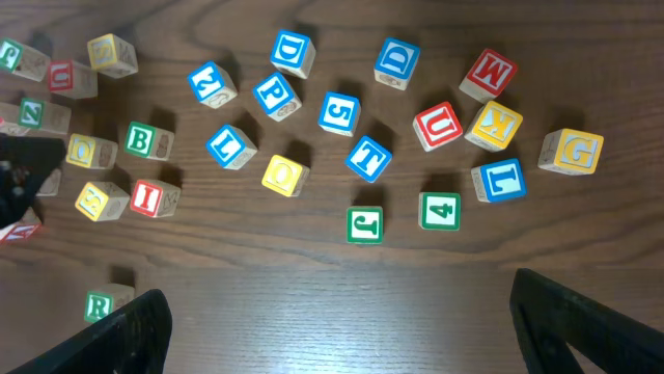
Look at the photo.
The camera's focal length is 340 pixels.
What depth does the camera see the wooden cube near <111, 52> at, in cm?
32.9
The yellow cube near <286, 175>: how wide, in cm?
3.5
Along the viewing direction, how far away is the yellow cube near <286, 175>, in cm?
29.8
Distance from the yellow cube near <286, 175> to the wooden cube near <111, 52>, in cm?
21.8
